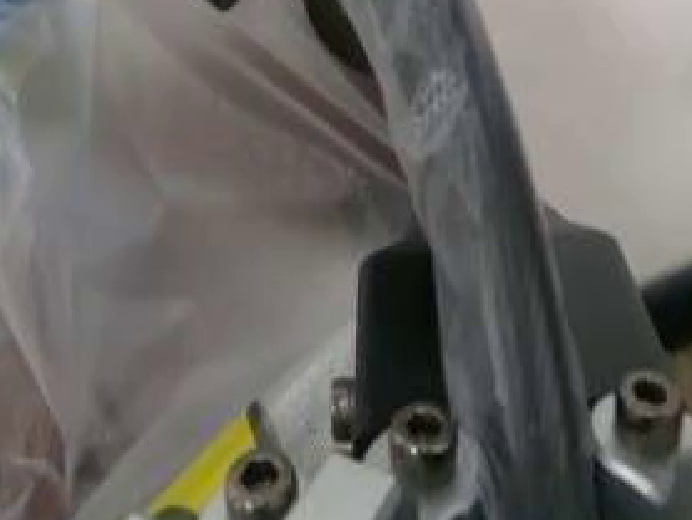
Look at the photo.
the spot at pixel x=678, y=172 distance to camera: 47.7 centimetres
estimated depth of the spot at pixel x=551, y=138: 46.5 centimetres
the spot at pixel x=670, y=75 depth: 44.8 centimetres
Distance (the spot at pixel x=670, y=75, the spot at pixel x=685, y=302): 12.7 centimetres
